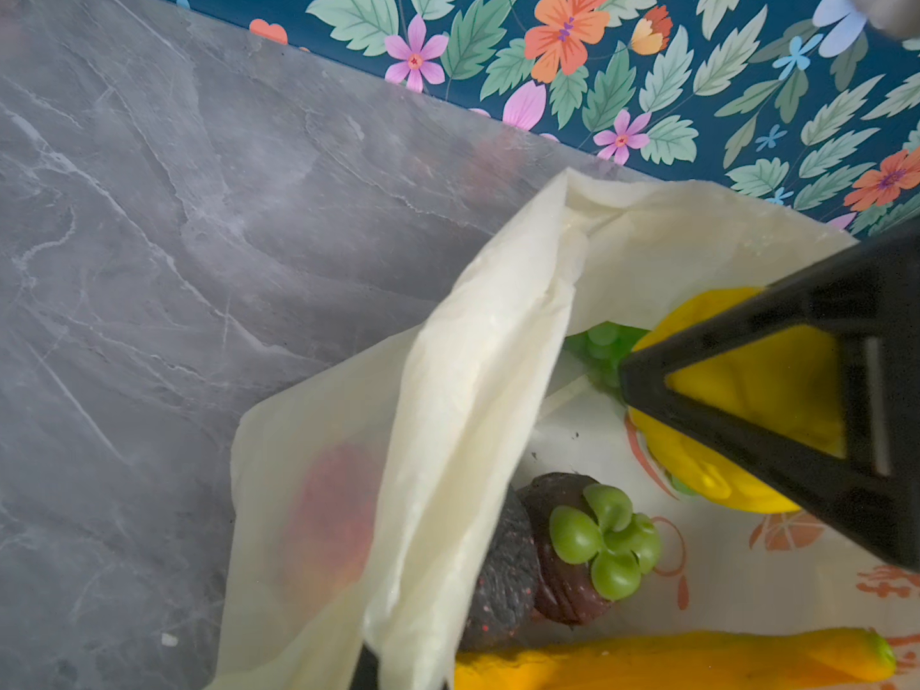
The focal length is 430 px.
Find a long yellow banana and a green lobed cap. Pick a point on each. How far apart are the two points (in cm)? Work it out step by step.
Long yellow banana: at (642, 682), depth ~ 15.9 cm
Green lobed cap: at (596, 542), depth ~ 17.7 cm
Offset in the image plane ~ 4.3 cm
Depth offset = 17.7 - 15.9 = 1.8 cm
Total distance = sqrt(offset in the image plane**2 + depth offset**2) = sqrt(4.3**2 + 1.8**2) = 4.7 cm
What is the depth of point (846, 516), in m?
0.10
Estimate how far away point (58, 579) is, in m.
0.15
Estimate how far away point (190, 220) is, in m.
0.24
